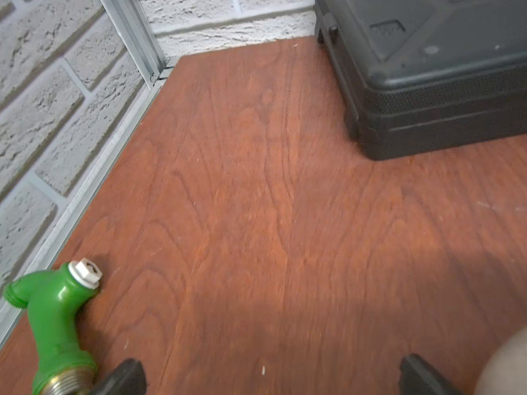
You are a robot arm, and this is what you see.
claw tip to the black case at (469, 53) distance: 18.1 cm
